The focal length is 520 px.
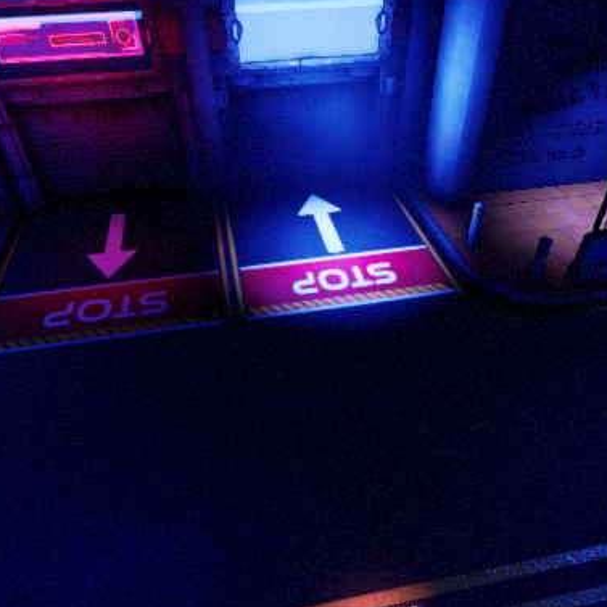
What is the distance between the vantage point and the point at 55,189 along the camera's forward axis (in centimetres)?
1428

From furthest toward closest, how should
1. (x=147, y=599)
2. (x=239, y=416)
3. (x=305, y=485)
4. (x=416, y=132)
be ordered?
1. (x=416, y=132)
2. (x=239, y=416)
3. (x=305, y=485)
4. (x=147, y=599)

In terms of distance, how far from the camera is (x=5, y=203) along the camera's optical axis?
13.4m

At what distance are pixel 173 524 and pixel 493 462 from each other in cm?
471

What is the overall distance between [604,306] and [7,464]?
11113 mm

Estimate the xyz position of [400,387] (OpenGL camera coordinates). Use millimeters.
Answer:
(1669, -1471, -8698)

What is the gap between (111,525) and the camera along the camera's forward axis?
6828mm

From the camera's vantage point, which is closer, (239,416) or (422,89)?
(239,416)

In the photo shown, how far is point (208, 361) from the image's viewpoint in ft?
30.6

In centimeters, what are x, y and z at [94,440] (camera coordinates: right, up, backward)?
(-328, -218, -800)

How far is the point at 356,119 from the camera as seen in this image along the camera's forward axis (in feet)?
48.0

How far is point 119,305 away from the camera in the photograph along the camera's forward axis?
1075 cm

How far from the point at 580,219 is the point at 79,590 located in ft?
42.0

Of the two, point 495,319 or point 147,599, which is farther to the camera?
point 495,319

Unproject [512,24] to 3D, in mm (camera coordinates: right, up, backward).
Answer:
(4447, 5806, -11463)

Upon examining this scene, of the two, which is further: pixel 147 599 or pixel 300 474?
pixel 300 474

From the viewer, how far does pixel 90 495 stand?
722cm

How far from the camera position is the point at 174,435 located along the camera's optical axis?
316 inches

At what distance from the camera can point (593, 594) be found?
588 cm

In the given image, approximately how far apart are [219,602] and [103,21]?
11226 mm

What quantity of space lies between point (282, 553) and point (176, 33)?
36.4 ft

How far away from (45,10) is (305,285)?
7.46 m

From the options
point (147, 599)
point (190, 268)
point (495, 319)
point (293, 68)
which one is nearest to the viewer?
point (147, 599)
